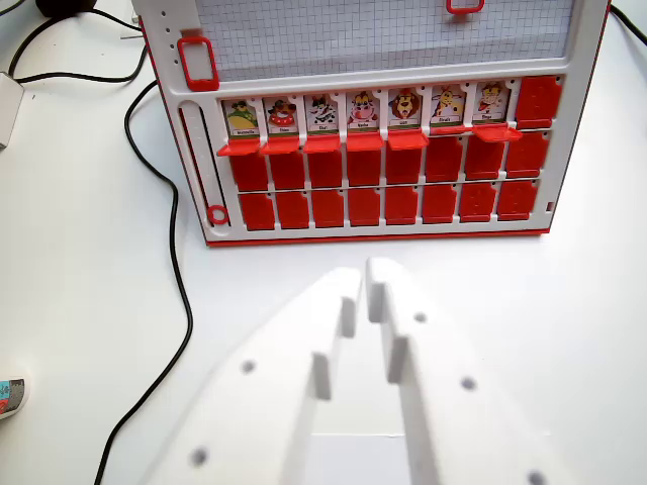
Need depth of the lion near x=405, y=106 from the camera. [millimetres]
Roughly 261 millimetres.
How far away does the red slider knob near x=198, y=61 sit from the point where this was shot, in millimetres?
240 millimetres from the camera.
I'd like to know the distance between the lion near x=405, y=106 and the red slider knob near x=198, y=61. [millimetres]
Just about 150 millimetres.
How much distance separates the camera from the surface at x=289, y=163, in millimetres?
I'd estimate 278 millimetres.
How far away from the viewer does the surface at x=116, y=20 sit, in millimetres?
That's 435 millimetres.
